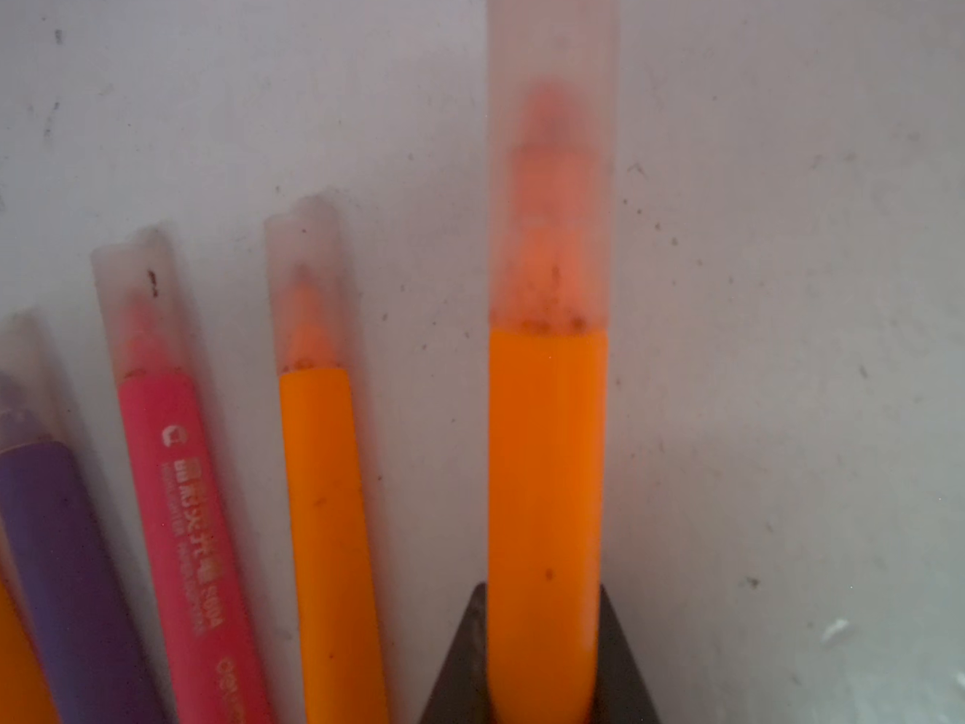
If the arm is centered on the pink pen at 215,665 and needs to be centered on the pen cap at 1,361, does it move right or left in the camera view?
Left.

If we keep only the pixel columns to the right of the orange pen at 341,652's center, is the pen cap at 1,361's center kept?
No.

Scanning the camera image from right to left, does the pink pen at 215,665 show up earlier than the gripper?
No.

